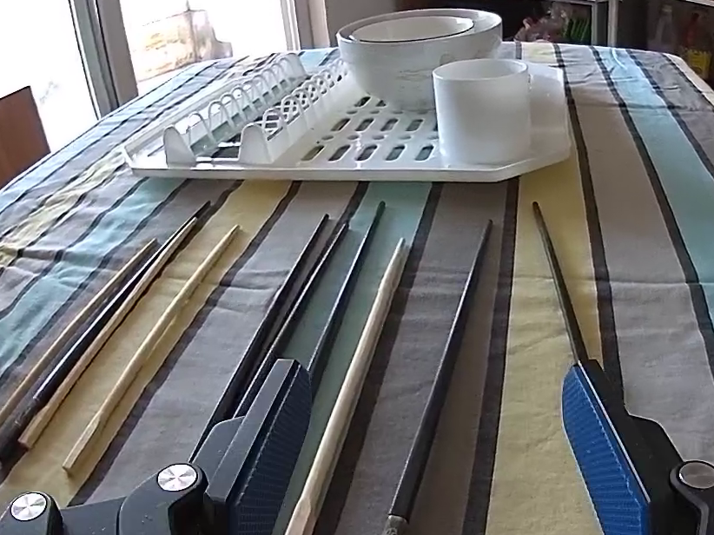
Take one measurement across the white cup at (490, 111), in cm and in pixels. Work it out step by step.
True size ≈ 6.5 cm
Endpoints: (437, 111), (531, 111)
Size in pixels = 531 - 437 = 94 px
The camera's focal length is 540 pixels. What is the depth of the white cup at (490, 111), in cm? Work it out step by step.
Depth = focal length × true size / size in pixels = 540 × 6.5 / 94 = 37.3 cm
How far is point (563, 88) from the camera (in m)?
0.49
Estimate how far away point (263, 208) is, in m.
0.36
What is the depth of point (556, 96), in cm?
48.2
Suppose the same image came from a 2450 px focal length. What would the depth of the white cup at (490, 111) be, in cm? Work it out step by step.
Depth = focal length × true size / size in pixels = 2450 × 6.5 / 94 = 169.4 cm
